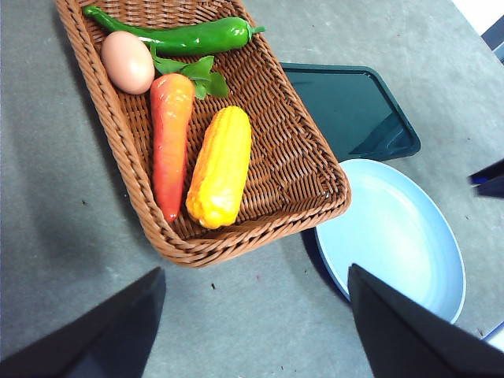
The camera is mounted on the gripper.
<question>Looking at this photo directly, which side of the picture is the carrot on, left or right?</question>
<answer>left</answer>
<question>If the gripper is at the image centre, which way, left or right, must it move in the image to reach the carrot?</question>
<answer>left</answer>
